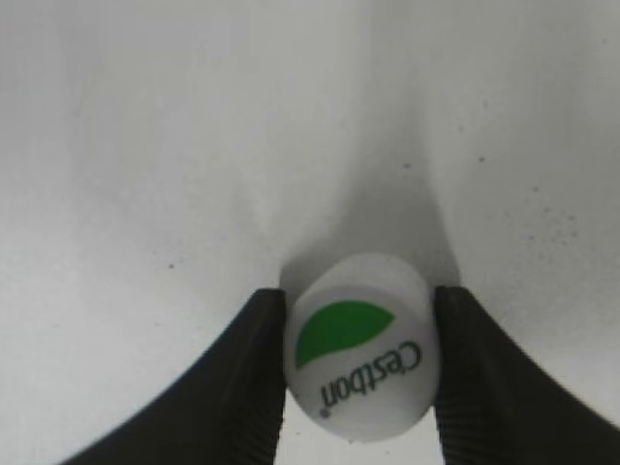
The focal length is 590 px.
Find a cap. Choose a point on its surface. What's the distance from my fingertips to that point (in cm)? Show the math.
Where the fingertips would meet: pixel (362, 332), depth ≈ 12.1 cm
Cap: pixel (361, 360), depth ≈ 10.8 cm
Ahead = object depth - fingertip depth = 10.8 - 12.1 = -1.3 cm
Right of the fingertips ≈ 0.0 cm
Down from the fingertips ≈ 0.2 cm
Distance = √(ahead² + right² + down²) = √((-1.3)² + 0.0² + 0.2²) = 1.3 cm
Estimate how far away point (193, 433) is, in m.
0.071
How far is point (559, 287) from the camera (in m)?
0.114
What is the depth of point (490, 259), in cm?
11.4
